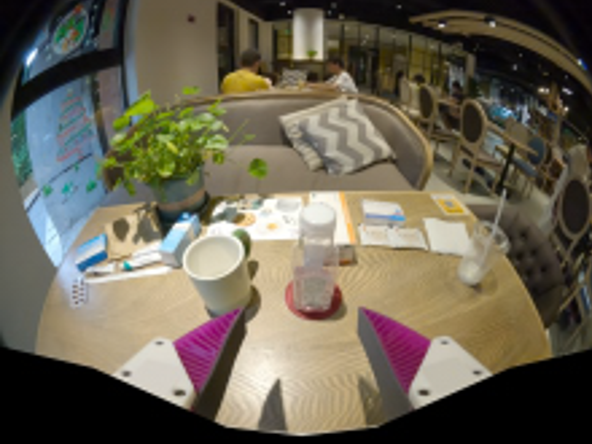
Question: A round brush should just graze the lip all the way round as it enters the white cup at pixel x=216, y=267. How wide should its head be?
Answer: 8 centimeters.

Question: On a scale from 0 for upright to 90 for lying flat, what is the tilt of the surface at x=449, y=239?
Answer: 89°.

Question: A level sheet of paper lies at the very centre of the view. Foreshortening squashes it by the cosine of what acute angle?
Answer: 51°.

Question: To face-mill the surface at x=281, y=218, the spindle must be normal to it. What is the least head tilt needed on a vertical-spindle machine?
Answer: 0°.

